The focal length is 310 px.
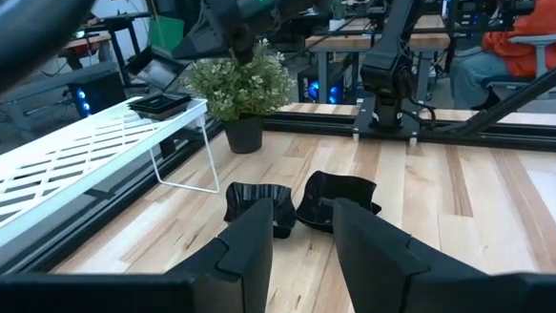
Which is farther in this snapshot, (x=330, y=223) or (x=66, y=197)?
(x=330, y=223)

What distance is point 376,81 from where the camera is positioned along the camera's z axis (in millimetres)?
548

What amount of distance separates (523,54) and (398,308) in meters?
2.024

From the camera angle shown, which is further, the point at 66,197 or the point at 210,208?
the point at 210,208

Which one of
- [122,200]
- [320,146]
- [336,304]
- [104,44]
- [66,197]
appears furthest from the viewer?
[104,44]

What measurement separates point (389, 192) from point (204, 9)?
0.348m

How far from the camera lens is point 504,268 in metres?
0.317

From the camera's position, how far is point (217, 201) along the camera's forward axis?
469 mm

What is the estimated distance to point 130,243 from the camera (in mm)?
403

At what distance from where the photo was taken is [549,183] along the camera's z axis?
43.1cm

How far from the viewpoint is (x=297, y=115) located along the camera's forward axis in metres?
0.693

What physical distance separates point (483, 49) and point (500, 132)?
1.574 m

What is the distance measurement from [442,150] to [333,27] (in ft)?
4.791

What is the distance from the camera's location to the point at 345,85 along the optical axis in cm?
247.8

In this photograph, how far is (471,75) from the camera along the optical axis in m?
1.837

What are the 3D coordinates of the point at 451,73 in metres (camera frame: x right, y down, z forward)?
(1.147, -0.551, 2.041)

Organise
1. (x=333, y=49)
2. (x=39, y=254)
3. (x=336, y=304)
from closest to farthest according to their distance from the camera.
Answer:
1. (x=336, y=304)
2. (x=39, y=254)
3. (x=333, y=49)

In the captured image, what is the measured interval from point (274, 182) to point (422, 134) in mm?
290

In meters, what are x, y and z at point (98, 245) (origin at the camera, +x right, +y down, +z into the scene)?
(-0.238, 0.119, 0.405)

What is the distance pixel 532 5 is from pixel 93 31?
139.58 inches

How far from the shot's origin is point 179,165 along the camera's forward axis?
57.7 centimetres

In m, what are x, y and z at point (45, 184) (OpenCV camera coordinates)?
(-0.209, 0.025, 0.273)

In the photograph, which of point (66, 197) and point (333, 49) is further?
point (333, 49)
